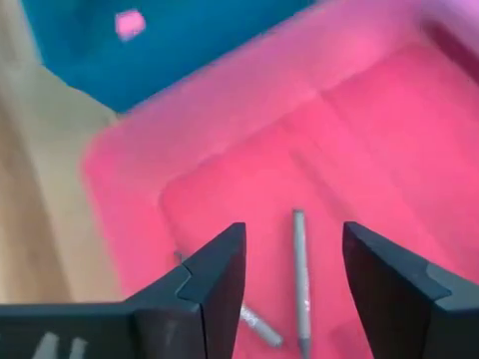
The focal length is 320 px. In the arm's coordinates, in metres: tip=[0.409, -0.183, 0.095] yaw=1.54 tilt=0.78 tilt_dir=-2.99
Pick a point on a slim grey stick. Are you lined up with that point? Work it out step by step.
Slim grey stick: at (302, 283)
Spot straight below the gripper: (313, 273)
Error right in the picture ≈ -0.006 m
Error up in the picture ≈ -0.007 m
Picture right, in the arm's axes = (cos(yaw), sin(yaw)) = (cos(1.54), sin(1.54)) = (0.031, 1.000)
Picture up, in the arm's axes = (-sin(yaw), cos(yaw)) = (-1.000, 0.031)
Move = error right × picture right + error up × picture up = -0.006 × (0.031, 1.000) + (-0.007) × (-1.000, 0.031) = (0.007, -0.006) m
Goal = tip + move = (0.409, -0.183) + (0.007, -0.006) = (0.416, -0.189) m
Distance to move = √(0.007² + (-0.006)²) = 0.009 m
Lined up (within 0.02 m)? 0.009 < 0.02, so yes
